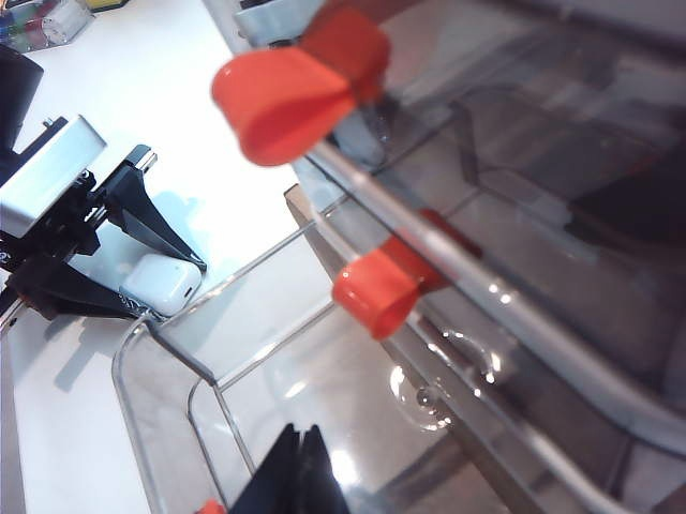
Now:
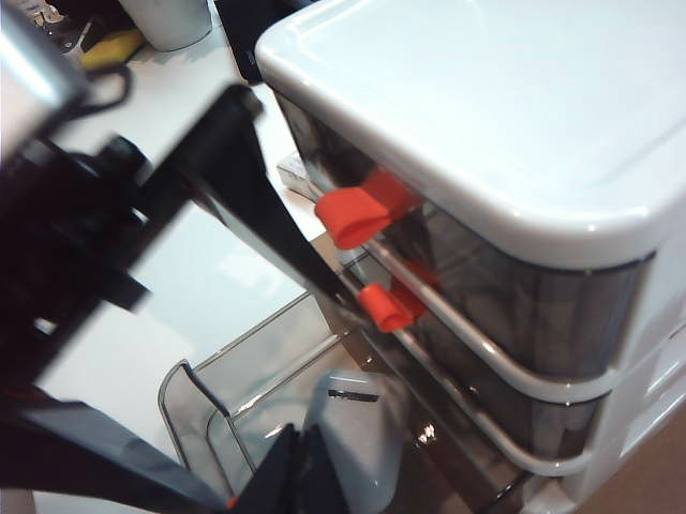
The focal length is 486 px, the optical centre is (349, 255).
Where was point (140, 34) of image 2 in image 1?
out of view
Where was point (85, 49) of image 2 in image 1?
out of view
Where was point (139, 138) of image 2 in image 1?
[140, 76]
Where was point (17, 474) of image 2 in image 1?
out of view
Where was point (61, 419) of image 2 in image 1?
out of view
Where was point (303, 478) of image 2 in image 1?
on the gripper
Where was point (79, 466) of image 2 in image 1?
out of view
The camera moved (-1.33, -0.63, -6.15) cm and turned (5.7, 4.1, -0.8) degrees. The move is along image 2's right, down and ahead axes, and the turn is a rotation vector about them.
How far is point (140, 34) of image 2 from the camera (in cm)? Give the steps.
In image 1: out of view, so can't triangulate
Depth ≈ 90.6 cm
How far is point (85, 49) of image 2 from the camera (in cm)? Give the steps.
In image 1: out of view, so can't triangulate
Depth ≈ 88.3 cm
